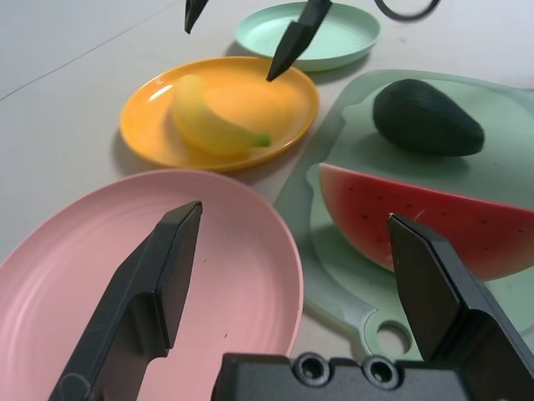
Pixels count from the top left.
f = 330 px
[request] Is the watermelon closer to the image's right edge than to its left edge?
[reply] yes
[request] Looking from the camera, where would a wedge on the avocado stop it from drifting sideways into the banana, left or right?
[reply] left
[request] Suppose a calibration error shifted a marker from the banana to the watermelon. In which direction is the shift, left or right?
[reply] right
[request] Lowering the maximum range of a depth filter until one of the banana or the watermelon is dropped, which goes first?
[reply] the banana
